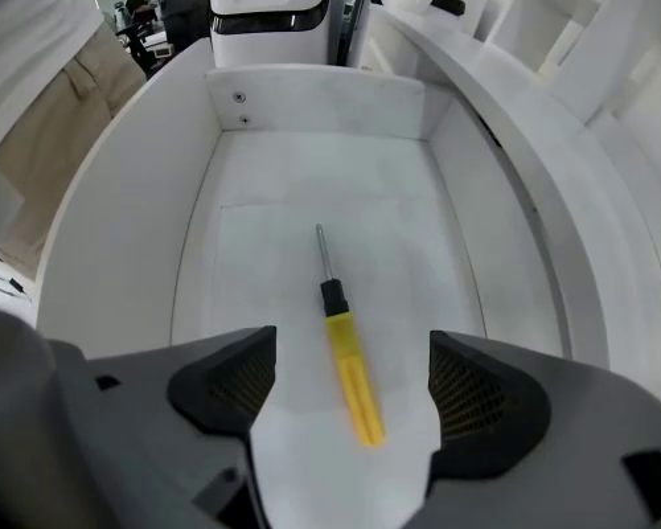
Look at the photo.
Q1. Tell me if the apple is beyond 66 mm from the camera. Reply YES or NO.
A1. not visible

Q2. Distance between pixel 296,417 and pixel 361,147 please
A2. roughly 271 mm

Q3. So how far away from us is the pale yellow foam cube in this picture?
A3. not visible

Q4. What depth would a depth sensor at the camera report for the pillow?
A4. no pillow visible

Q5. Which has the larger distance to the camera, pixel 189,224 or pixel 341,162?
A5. pixel 341,162

